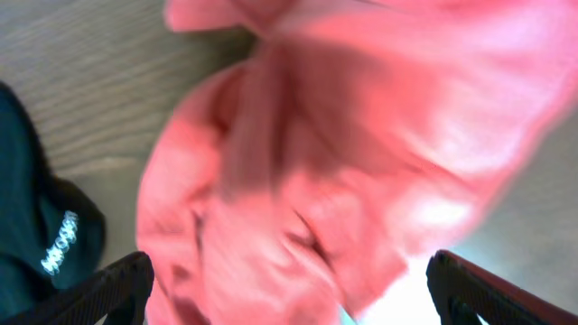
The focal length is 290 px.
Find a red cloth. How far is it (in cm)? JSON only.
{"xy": [341, 152], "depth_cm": 22.1}
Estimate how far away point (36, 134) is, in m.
0.247
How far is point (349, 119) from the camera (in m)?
0.218
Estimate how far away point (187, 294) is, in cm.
23.6
